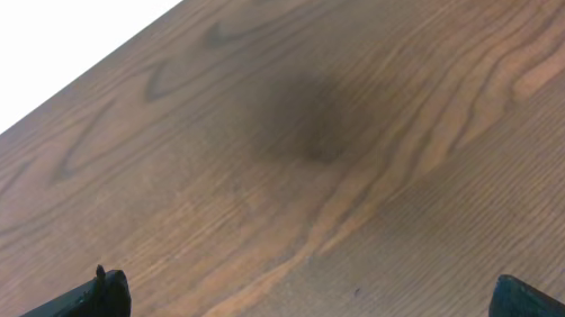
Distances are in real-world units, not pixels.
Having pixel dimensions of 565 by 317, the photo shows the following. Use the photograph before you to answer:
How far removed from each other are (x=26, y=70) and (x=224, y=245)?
29.9 centimetres

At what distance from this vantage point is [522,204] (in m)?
0.282

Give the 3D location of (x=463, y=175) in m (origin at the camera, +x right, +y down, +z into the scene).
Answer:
(0.155, 0.015, 0.302)

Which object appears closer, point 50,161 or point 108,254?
point 108,254

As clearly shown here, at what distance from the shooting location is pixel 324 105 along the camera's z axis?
0.363 metres

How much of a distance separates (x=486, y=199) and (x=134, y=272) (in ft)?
1.073

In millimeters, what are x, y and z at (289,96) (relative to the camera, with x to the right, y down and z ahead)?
(8, -64, 378)

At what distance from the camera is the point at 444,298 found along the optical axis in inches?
10.81

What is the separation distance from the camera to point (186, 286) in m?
0.337

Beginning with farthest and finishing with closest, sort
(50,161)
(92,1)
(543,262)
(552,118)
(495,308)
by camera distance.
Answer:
(50,161) > (92,1) > (552,118) > (543,262) > (495,308)

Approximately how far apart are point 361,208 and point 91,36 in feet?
1.172

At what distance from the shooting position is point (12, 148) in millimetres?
455

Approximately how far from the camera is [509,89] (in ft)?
1.040

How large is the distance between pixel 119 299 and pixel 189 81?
35.3cm

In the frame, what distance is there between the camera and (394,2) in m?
0.383

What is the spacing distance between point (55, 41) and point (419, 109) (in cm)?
38.9

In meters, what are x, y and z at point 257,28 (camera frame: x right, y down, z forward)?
(-0.028, -0.147, 0.420)

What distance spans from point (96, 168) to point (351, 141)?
0.278m

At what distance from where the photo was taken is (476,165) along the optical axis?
302 millimetres

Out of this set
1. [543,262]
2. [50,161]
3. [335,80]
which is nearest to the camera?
[543,262]

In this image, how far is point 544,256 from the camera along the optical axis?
0.264 m

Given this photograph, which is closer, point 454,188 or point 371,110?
point 454,188
